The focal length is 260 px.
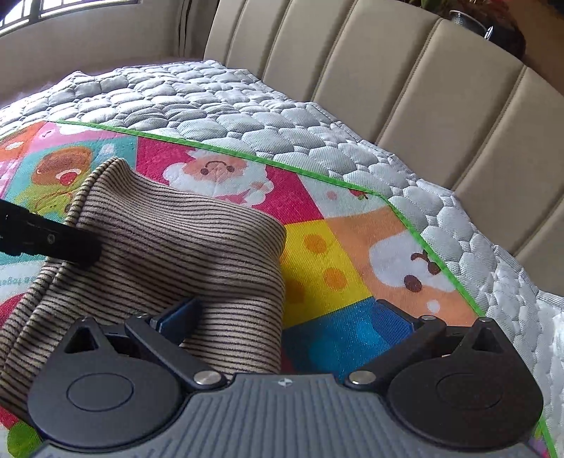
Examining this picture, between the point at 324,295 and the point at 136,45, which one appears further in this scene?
the point at 136,45

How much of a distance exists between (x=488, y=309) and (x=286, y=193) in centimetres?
30.1

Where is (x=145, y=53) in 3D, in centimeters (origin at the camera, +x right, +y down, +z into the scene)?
(-84.8, -112.7, 114.1)

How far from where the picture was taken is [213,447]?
0.035 m

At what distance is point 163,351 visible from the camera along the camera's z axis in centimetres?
6.6

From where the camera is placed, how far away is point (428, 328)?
8.0 cm

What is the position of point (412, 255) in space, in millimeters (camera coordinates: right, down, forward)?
(146, 20, 277)

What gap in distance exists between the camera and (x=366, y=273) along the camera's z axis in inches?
9.79

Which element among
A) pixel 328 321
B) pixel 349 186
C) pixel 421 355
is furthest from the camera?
pixel 349 186

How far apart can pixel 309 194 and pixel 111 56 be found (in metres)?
1.606

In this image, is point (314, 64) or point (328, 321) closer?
point (328, 321)

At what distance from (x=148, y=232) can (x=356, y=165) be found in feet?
1.193

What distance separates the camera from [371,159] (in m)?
0.445

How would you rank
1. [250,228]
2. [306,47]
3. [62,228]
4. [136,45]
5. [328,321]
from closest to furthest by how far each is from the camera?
[62,228], [250,228], [328,321], [306,47], [136,45]

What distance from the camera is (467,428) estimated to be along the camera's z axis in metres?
0.032

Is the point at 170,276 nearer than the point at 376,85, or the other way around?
the point at 170,276

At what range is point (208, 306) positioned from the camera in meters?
0.140

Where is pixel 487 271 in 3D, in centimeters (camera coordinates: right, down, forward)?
(31.1, 5.1, 31.4)

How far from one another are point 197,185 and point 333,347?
0.697ft

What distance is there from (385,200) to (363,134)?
0.259 metres

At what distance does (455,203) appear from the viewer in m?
0.396

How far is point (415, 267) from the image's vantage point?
264mm

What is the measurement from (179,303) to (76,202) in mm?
96
